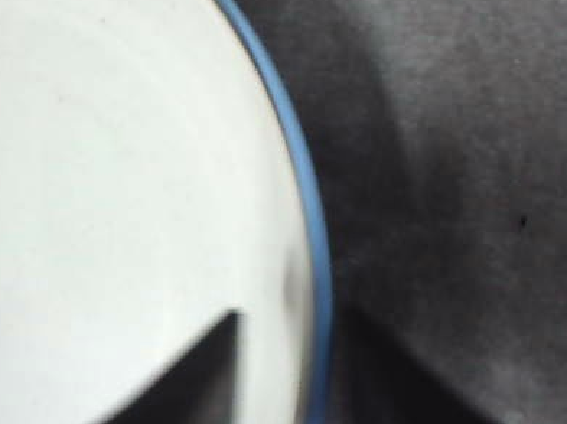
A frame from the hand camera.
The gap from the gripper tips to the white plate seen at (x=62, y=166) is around 2.9 inches.
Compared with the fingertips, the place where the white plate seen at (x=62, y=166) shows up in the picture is higher.
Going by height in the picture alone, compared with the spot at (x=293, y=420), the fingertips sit higher.
